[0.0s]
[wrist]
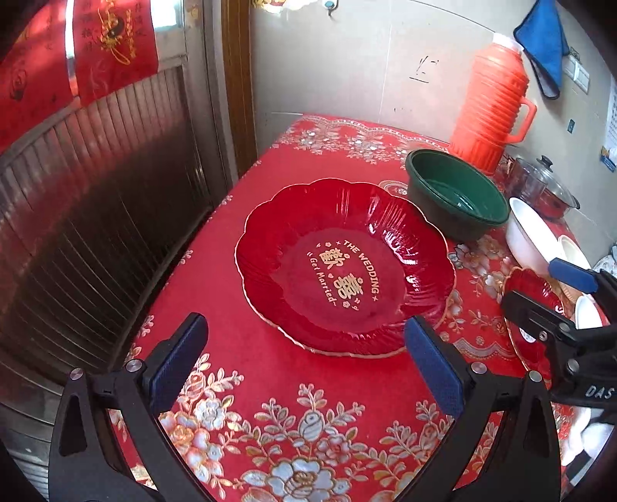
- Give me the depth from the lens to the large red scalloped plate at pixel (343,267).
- 24.6 centimetres
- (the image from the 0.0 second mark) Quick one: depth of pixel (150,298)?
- 44.3 centimetres
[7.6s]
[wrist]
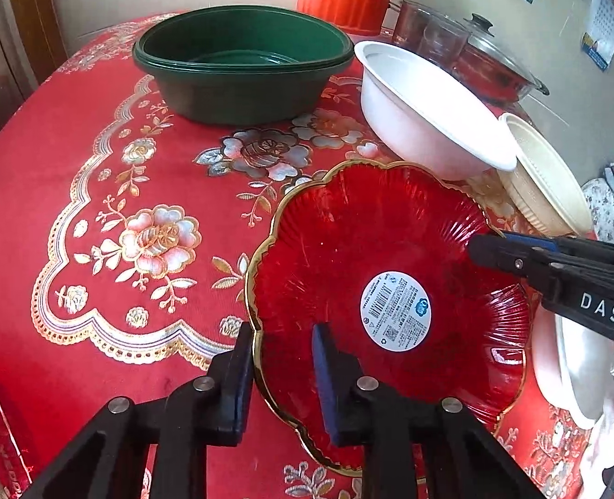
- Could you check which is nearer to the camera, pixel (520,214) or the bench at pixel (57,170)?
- The bench at pixel (57,170)
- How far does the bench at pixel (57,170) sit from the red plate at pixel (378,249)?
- 24.3 centimetres
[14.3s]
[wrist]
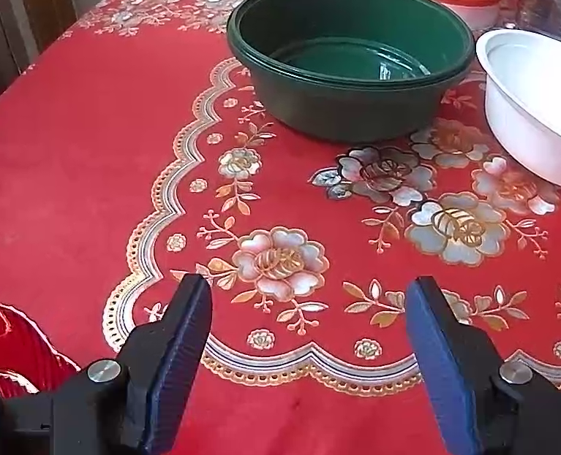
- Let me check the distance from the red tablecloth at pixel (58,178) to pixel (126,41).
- 20.0 centimetres
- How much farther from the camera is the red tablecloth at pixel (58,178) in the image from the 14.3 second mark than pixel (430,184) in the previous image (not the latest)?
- 13.0 centimetres
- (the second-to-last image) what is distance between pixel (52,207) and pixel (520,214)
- 39.2 centimetres
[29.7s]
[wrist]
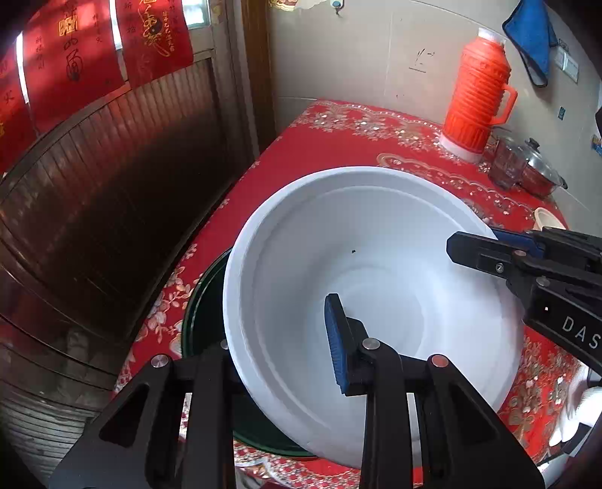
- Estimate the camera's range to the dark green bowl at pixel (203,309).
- 15.1 centimetres
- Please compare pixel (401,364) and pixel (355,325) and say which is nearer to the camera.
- Pixel (401,364)
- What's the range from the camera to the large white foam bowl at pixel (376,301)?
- 14.4 centimetres
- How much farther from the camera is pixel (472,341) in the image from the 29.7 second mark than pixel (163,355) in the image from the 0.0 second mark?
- 3.2 centimetres
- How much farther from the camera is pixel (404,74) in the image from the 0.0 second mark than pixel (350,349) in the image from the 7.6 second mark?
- 31.1 centimetres
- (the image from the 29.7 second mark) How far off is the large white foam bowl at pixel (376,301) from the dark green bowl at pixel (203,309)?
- 12.0 centimetres
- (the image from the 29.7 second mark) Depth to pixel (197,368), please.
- 6.4 centimetres
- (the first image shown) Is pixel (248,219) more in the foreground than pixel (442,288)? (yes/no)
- No
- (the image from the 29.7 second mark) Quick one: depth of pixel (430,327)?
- 13.1 centimetres
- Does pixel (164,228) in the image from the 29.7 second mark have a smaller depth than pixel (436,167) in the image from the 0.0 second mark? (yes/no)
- No
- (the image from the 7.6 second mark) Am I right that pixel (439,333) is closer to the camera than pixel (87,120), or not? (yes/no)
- Yes
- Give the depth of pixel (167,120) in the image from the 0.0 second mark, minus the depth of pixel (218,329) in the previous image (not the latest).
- 16.6 centimetres
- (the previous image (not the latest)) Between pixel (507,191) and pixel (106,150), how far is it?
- 27.3 centimetres
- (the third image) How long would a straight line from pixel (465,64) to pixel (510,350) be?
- 17.0 centimetres
